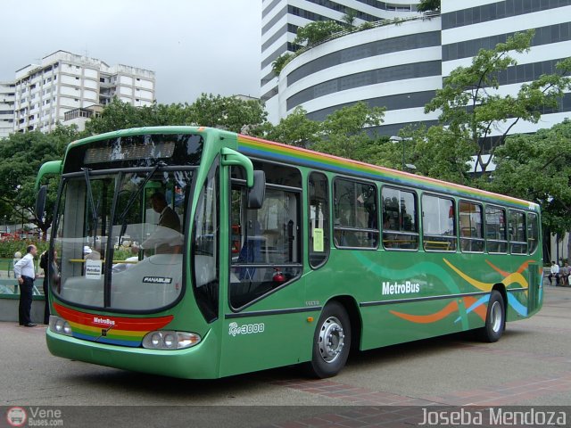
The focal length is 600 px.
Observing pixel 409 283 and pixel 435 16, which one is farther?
pixel 435 16

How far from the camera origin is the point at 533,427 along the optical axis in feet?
18.9

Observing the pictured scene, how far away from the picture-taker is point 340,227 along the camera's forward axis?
26.5ft

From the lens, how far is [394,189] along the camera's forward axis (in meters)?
9.30

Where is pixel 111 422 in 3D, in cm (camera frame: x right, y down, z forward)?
(-158, 188, 545)

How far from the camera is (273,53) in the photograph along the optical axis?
261ft

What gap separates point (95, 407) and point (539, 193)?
963 inches

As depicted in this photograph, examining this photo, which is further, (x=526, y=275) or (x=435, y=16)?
(x=435, y=16)

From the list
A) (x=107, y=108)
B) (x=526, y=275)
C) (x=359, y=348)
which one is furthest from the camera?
(x=107, y=108)

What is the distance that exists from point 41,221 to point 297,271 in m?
3.30

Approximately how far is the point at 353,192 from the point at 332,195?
1.75ft

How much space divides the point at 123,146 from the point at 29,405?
2.88 m

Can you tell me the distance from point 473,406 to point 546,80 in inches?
872

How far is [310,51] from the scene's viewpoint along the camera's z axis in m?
64.8

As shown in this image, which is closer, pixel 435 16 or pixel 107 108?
pixel 107 108

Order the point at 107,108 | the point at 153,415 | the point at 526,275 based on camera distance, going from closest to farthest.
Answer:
the point at 153,415, the point at 526,275, the point at 107,108

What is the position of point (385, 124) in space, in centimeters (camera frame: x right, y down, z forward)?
(944, -843, 5672)

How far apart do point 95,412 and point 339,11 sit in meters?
78.6

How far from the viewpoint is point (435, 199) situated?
406 inches

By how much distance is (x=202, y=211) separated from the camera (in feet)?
20.5

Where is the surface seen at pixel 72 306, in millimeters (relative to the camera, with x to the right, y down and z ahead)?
(-2393, 1038, 6785)

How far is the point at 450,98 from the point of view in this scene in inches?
1046

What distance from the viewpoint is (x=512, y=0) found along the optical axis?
49.8m
